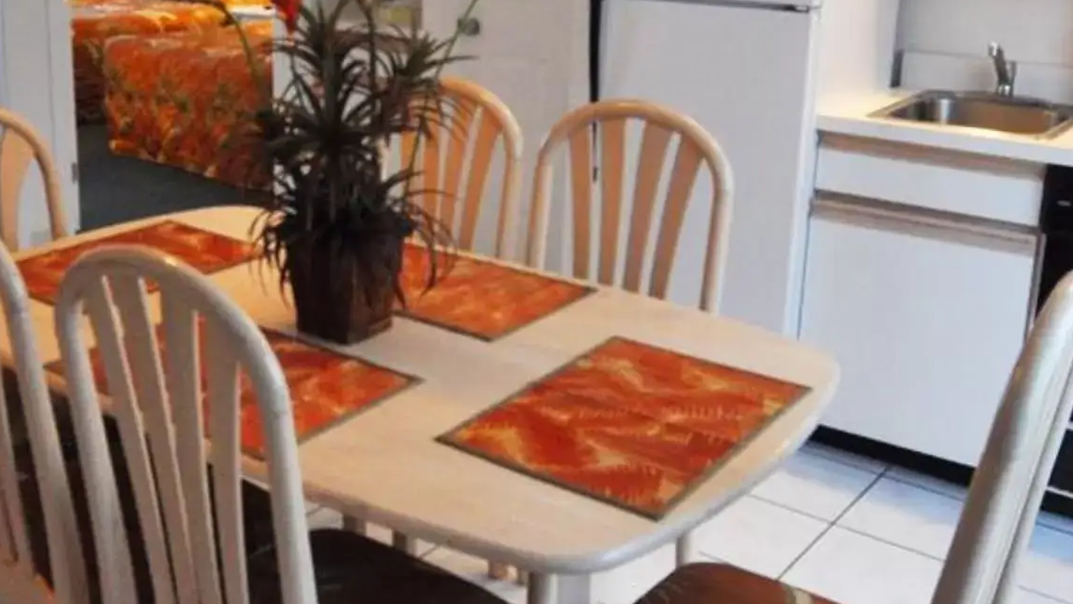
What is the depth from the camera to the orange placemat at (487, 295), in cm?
218.8
